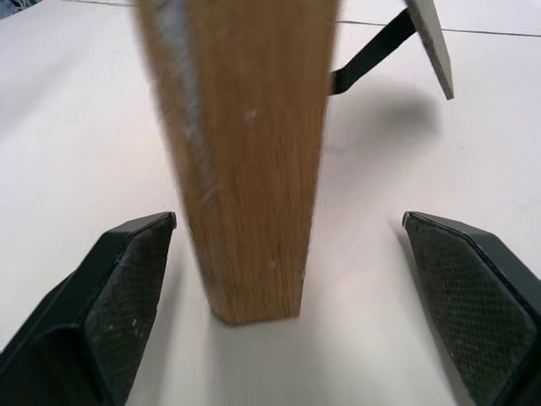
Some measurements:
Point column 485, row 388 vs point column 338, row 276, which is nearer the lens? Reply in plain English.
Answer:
Between point column 485, row 388 and point column 338, row 276, the lens is nearest to point column 485, row 388.
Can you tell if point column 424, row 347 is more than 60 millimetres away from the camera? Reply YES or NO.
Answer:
YES.
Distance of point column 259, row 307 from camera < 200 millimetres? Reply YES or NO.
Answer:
YES.
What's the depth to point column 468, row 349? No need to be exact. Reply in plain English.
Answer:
In camera coordinates, point column 468, row 349 has a depth of 69 millimetres.
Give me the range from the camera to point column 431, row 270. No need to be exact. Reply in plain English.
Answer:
In this image, the depth of point column 431, row 270 is roughly 82 millimetres.
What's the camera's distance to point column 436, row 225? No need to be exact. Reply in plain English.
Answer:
The estimated depth of point column 436, row 225 from the camera is 83 millimetres.
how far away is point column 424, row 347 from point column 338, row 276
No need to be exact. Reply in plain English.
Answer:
The estimated distance from point column 424, row 347 to point column 338, row 276 is 29 millimetres.
